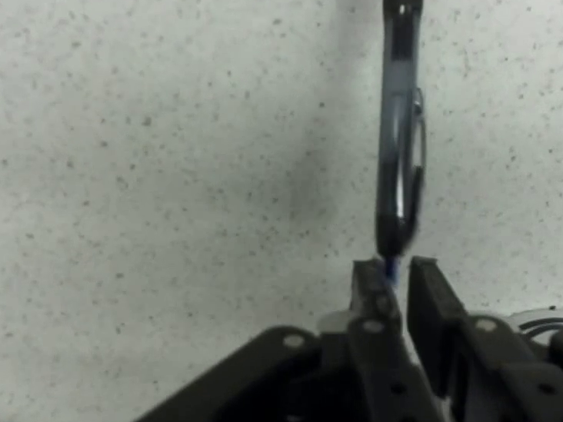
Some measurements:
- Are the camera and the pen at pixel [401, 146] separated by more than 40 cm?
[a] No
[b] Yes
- a
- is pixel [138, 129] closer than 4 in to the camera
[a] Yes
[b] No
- b
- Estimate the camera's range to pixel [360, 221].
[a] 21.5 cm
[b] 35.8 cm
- a
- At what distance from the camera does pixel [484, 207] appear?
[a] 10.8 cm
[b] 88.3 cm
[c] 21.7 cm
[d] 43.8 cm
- c
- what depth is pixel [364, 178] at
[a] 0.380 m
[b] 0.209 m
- b
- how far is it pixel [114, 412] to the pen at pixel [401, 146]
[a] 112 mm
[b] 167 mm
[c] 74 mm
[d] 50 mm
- b
